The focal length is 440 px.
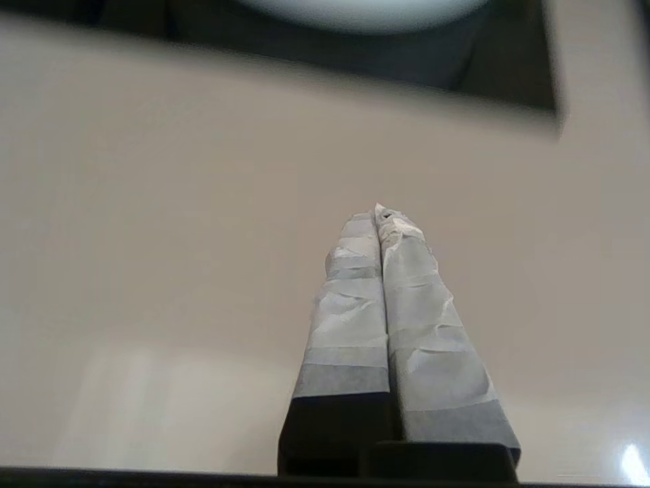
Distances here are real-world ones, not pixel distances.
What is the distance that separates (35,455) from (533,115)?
354 millimetres

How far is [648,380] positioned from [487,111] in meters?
0.195

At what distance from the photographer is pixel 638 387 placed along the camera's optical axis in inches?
9.19

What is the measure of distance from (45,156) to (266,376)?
0.614 feet

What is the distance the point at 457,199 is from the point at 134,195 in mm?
196

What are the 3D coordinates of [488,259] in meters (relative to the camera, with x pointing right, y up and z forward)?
(0.099, -0.009, 0.258)

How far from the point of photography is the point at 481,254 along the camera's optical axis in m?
0.259

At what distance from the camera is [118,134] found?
0.903 feet

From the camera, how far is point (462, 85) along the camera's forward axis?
1.012ft

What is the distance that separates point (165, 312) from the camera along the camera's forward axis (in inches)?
9.24

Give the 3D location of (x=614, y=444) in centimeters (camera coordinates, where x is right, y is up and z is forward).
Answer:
(15.3, -10.6, 22.1)

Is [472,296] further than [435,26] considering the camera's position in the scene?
No

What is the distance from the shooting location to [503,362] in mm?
235

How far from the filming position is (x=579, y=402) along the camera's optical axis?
22.9cm

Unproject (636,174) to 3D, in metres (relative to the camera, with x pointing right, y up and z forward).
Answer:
(0.215, 0.048, 0.290)

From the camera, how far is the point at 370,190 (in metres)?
0.271

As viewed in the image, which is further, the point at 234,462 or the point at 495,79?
the point at 495,79

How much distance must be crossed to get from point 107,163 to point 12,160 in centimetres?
5.5

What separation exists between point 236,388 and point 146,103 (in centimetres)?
19.0

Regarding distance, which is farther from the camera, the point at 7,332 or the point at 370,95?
the point at 370,95

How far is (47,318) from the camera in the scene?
23.0 cm
